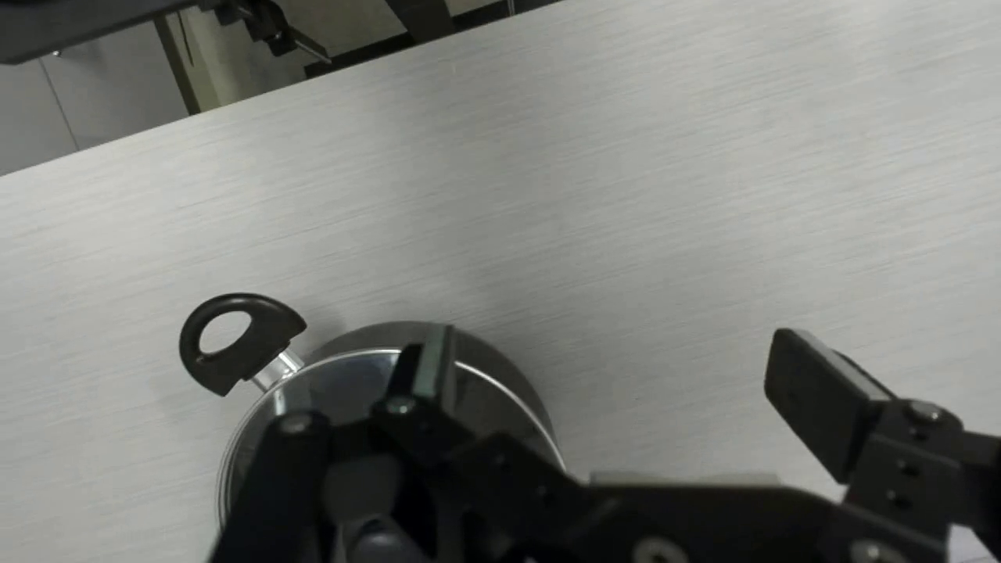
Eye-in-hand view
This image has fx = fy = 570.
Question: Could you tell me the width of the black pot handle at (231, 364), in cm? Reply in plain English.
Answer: The black pot handle at (231, 364) is approximately 7.8 cm in width.

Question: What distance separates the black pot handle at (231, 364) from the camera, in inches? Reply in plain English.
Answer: Seen from the camera, the black pot handle at (231, 364) lies at a depth of 15.3 in.

